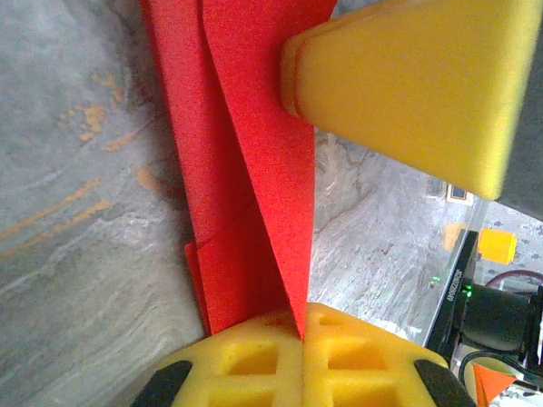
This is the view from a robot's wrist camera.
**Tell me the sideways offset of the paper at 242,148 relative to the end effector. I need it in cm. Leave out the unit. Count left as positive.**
1.1

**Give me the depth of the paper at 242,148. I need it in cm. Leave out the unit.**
6.8

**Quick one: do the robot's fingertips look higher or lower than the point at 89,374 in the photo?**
higher

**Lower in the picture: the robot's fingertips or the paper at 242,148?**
the robot's fingertips

